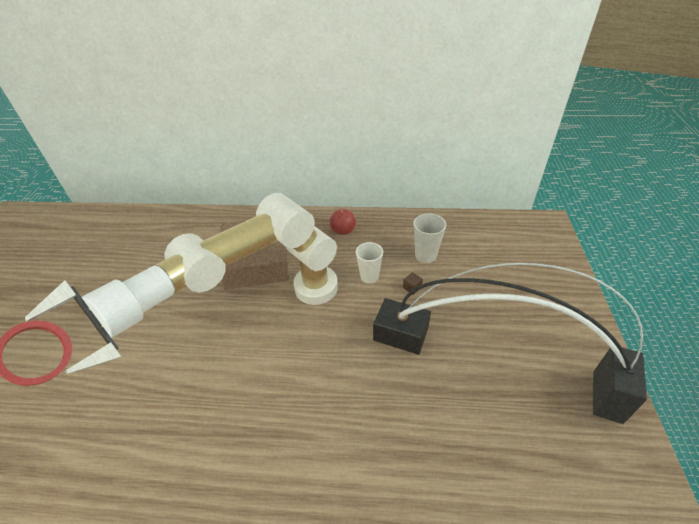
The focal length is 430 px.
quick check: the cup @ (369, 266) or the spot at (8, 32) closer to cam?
cup @ (369, 266)
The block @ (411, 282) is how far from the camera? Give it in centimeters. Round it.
104
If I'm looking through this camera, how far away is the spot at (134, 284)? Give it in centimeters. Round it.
73
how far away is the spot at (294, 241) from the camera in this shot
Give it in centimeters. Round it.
86
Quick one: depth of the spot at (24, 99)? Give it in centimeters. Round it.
142
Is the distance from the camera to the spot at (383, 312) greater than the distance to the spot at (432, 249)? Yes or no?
No
